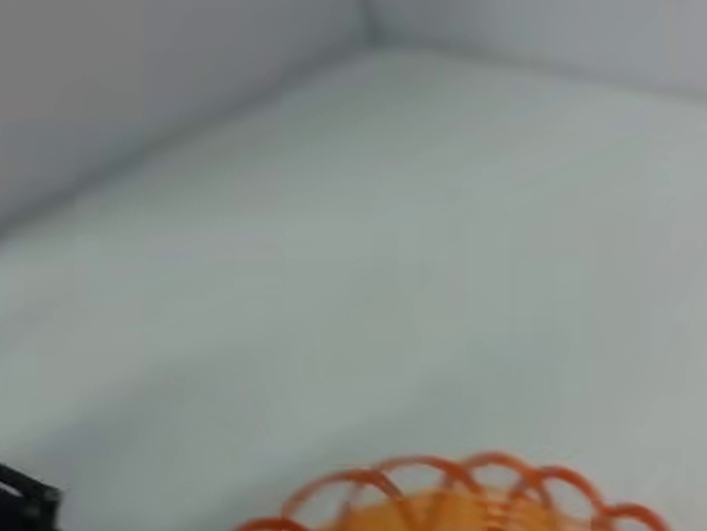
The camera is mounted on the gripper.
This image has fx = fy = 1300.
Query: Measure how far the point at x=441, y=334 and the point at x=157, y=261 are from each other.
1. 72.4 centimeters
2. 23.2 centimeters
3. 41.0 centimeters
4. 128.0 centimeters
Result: 2.
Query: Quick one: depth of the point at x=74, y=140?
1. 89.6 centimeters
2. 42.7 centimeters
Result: 1.
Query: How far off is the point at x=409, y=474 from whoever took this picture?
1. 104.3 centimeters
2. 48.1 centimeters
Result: 2.
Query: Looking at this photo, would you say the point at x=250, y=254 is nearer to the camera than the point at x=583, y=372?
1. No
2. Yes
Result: 1.
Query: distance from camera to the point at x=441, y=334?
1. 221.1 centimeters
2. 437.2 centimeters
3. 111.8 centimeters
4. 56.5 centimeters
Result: 4.
